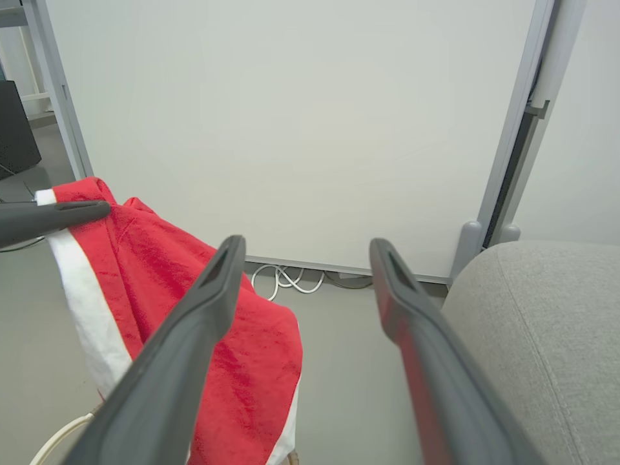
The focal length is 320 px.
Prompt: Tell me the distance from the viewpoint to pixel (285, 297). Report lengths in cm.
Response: 83.5 cm, roughly.

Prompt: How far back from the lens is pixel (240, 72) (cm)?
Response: The camera is 63.1 cm from pixel (240, 72).

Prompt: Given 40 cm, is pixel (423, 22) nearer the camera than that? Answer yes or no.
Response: No

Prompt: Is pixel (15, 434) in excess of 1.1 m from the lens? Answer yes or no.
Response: No

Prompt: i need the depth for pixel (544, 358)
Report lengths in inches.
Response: 10.6 in or so.

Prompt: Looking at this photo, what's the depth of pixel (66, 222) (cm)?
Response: Depth: 17.3 cm.

